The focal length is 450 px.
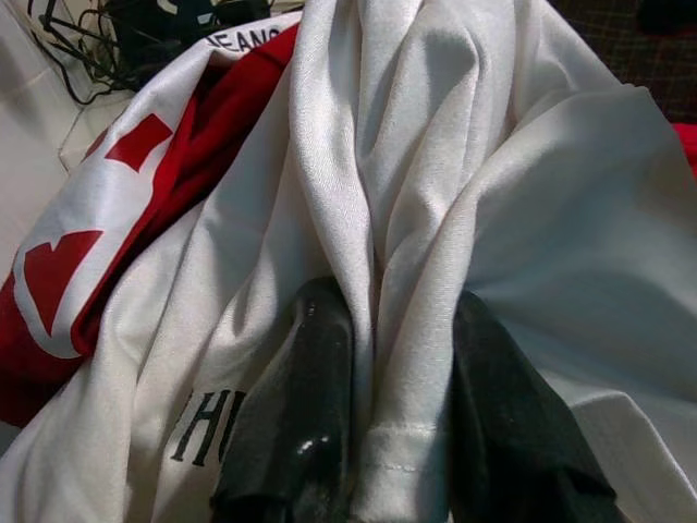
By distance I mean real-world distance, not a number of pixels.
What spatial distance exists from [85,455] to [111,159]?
67mm

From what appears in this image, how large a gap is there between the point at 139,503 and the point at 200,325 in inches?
1.50

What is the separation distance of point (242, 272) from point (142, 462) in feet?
0.152

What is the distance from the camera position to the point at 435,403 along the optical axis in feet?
0.210

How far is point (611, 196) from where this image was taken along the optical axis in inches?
3.62

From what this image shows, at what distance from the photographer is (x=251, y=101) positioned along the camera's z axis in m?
0.119

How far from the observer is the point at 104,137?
111 millimetres

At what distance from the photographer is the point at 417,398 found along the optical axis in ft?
0.211

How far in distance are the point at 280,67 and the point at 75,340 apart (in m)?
0.086

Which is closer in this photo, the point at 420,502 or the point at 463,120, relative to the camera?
the point at 420,502

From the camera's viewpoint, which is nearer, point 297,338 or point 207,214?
point 297,338

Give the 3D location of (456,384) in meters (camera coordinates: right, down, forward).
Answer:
(0.016, 0.018, 0.065)

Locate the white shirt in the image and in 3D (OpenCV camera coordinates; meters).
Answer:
[468,219], at (0.021, -0.008, 0.080)

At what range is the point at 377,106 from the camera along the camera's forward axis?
9.5 centimetres

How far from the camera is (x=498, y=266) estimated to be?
89mm

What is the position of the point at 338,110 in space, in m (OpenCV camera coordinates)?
(-0.003, -0.034, 0.097)

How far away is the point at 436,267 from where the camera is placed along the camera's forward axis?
7.5cm

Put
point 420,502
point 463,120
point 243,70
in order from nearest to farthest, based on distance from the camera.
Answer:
point 420,502 → point 463,120 → point 243,70
